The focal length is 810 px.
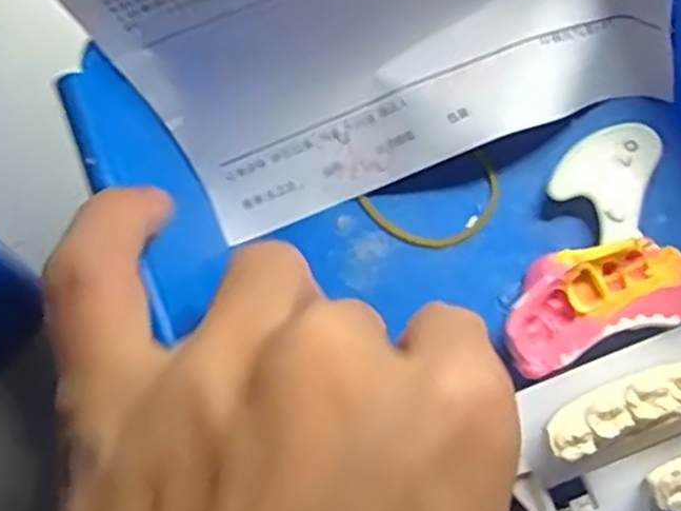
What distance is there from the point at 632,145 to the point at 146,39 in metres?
0.129

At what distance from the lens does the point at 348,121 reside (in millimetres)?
230

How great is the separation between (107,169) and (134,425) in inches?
2.81

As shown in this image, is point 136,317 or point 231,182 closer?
point 136,317

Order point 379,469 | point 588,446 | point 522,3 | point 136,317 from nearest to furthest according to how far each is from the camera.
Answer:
point 379,469 → point 136,317 → point 588,446 → point 522,3

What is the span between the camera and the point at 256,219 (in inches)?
9.26

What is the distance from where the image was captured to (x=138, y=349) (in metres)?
0.140

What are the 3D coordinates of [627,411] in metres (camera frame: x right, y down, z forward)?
(0.069, 0.037, 0.189)

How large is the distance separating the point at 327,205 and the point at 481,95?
53mm

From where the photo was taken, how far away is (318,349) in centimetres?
12.3

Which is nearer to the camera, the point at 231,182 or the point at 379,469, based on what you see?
the point at 379,469

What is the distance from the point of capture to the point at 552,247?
0.725ft

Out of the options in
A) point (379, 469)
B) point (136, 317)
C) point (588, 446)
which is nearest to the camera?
point (379, 469)

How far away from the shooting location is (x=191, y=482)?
11.9 cm

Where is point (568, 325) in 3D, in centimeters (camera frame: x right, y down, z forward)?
(6.0, 1.8, 20.9)

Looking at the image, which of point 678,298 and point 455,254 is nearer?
point 678,298

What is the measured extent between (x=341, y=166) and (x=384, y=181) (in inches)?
0.52

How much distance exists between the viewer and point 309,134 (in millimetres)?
232

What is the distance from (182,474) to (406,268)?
119mm

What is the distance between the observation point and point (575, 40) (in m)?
0.214

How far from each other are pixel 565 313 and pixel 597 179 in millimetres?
38

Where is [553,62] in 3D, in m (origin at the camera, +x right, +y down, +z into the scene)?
(0.057, -0.051, 0.213)

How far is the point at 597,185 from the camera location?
21.6 centimetres
